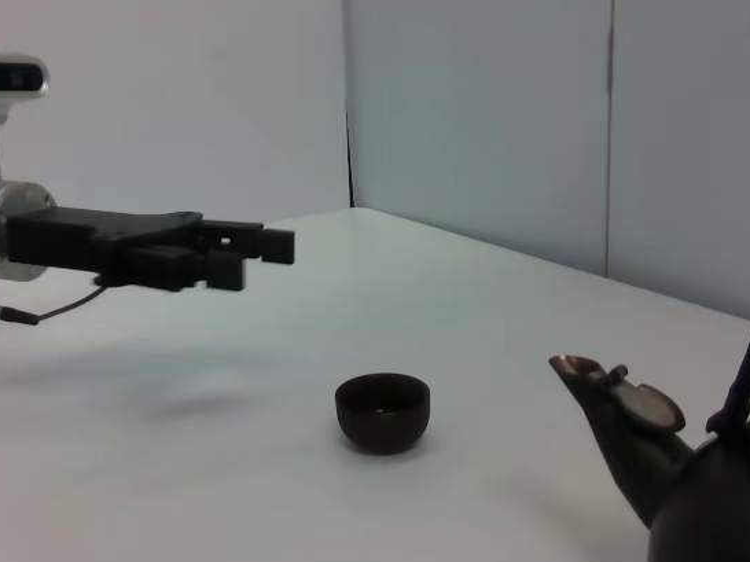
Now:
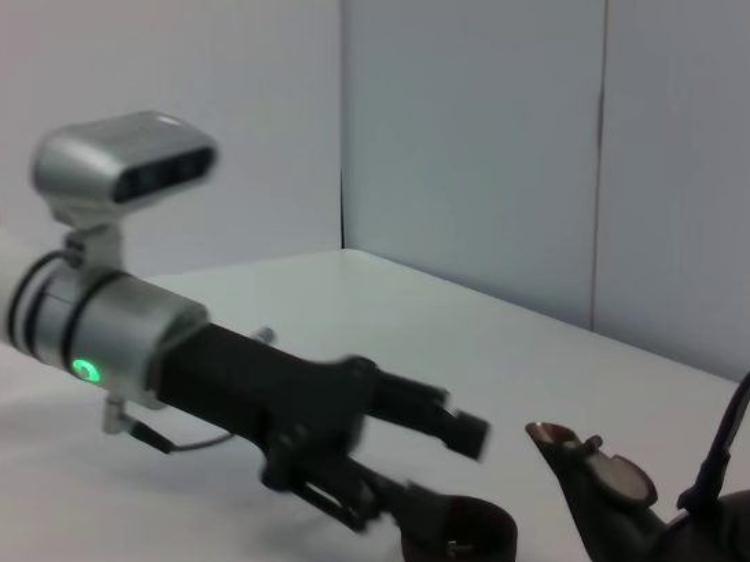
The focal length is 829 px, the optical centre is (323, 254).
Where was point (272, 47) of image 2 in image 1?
[272, 4]
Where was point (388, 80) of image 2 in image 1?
[390, 33]
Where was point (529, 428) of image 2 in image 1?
[553, 361]
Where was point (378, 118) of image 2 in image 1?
[382, 73]
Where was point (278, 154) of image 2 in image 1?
[281, 114]
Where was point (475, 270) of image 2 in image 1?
[485, 222]
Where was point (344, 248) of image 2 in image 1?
[352, 206]
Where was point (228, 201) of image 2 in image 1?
[233, 163]
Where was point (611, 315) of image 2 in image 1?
[624, 261]
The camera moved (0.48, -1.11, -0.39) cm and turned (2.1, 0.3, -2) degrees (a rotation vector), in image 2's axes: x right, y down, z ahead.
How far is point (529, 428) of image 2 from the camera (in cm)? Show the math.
Match in image 1: (553, 361)
Lens distortion: small
Corrected for the turn = (553, 361) rotated by (-2.1, -0.3, 2) degrees = (545, 400)
Parallax in y = 400 - 428 = -28 px
Pixels from centre = 400 - 254 = 146 px
Depth = (focal length * move down - pixels from centre * move ahead) / parallax = (829 * (-1.11) - 146 * (-0.39)) / (-28) = (-920.19 - (-56.94)) / (-28) = -863.25 / (-28) = 30.8 cm
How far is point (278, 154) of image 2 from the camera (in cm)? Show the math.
Match in image 1: (281, 114)
Lens distortion: small
Corrected for the turn = (281, 114) rotated by (-2.1, -0.3, 2) degrees = (281, 144)
Parallax in y = 144 - 154 = -10 px
Pixels from centre = 144 - 254 = -110 px
Depth = (focal length * move down - pixels from centre * move ahead) / parallax = (829 * (-1.11) - (-110) * (-0.39)) / (-10) = (-920.19 - 42.9) / (-10) = -963.09 / (-10) = 96.3 cm
